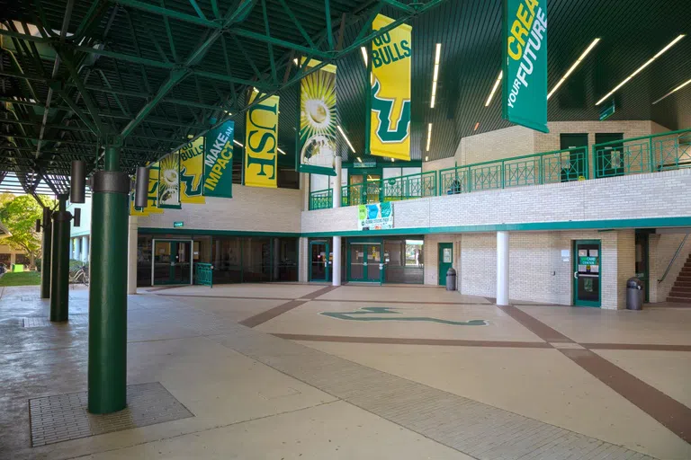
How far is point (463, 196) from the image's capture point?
53.1 feet

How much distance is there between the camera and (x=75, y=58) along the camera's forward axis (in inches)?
274

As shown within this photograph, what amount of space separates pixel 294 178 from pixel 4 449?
22.1m

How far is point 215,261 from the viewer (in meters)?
23.4

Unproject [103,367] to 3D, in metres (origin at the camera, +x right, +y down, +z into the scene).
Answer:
(-2.83, 1.61, 5.24)

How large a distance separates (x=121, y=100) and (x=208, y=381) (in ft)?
21.1

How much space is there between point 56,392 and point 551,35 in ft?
39.1

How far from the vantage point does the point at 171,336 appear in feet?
31.9

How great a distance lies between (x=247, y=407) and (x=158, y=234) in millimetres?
18342

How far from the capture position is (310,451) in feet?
14.2

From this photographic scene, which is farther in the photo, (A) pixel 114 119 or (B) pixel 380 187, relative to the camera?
(B) pixel 380 187

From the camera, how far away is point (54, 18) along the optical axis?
646 cm

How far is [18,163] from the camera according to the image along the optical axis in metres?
14.8

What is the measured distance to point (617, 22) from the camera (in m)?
9.87

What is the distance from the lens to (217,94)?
30.7 ft

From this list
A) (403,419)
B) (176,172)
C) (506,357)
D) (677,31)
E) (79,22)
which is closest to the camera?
(403,419)

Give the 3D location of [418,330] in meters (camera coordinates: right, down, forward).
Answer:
(1.75, 2.40, 10.68)

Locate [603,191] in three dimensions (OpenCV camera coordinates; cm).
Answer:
(728, -108, 1262)

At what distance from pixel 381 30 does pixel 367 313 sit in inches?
354

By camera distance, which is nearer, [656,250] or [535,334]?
[535,334]

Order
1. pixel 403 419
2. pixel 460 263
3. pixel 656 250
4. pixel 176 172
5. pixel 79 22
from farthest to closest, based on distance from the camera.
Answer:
pixel 460 263, pixel 656 250, pixel 176 172, pixel 79 22, pixel 403 419

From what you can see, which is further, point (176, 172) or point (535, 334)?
point (176, 172)

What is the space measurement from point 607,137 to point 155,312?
55.9ft
